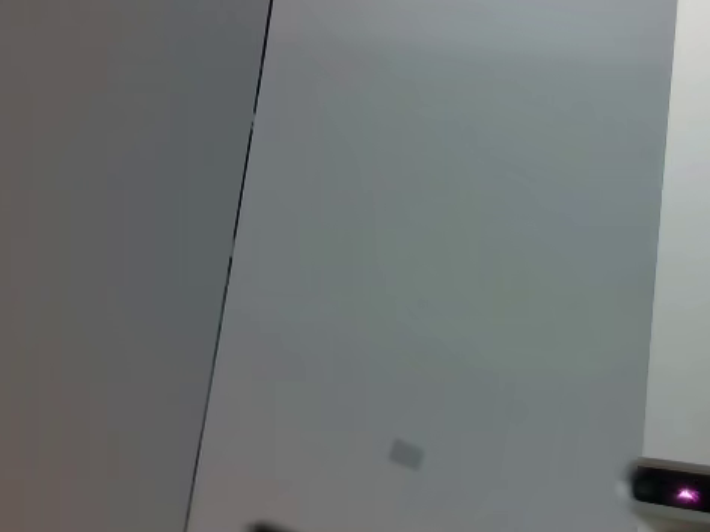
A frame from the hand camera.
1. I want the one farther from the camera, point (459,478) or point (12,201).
point (459,478)
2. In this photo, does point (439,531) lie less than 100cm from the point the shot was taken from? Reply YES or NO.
YES
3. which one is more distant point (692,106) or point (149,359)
point (692,106)
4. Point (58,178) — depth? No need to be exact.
approximately 65cm
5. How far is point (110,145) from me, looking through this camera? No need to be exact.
approximately 70cm
